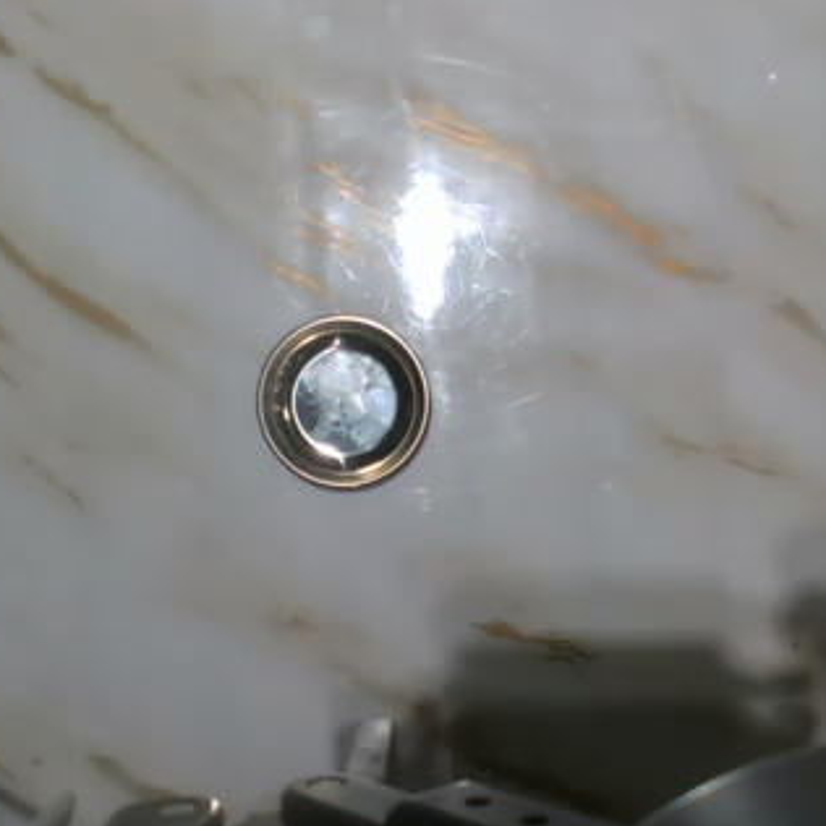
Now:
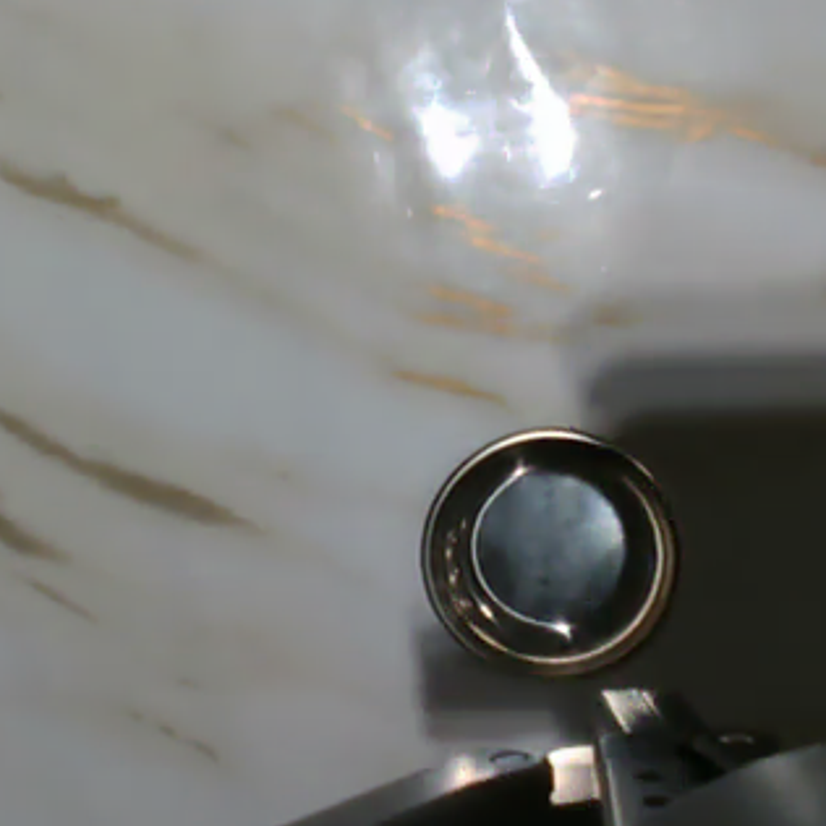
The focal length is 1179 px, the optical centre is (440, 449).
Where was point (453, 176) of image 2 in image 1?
[334, 147]
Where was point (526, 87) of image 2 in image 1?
[392, 104]
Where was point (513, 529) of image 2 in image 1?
[324, 383]
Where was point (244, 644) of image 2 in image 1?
[120, 425]
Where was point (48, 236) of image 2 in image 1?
[58, 121]
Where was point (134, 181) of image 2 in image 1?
[126, 100]
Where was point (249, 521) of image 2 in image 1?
[146, 341]
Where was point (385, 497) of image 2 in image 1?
[242, 344]
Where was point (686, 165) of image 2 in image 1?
[479, 175]
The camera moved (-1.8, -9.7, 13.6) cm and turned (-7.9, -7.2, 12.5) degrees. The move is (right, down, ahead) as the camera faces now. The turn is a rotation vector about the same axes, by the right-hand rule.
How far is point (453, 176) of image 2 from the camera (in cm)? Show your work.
Match in image 1: (334, 147)
Lens distortion: small
Corrected for the turn = (334, 147) rotated by (7.9, 7.2, -12.5) degrees = (397, -14)
Disparity in y = -14 - 176 = -190 px
Pixels from centre = -14 - 449 = -463 px
Depth = (focal length × move down - pixels from centre × move ahead) / disparity = (1179 × (-9.7) - (-463) × 13.6) / (-190) = (-11436.3 - (-6296.8)) / (-190) = -5139.5 / (-190) = 27.1 cm
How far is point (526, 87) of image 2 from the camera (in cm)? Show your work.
Match in image 1: (392, 104)
Lens distortion: small
Corrected for the turn = (392, 104) rotated by (7.9, 7.2, -12.5) degrees = (445, -76)
Disparity in y = -76 - 87 = -163 px
Pixels from centre = -76 - 449 = -525 px
Depth = (focal length × move down - pixels from centre × move ahead) / disparity = (1179 × (-9.7) - (-525) × 13.6) / (-163) = (-11436.3 - (-7140)) / (-163) = -4296.3 / (-163) = 26.4 cm
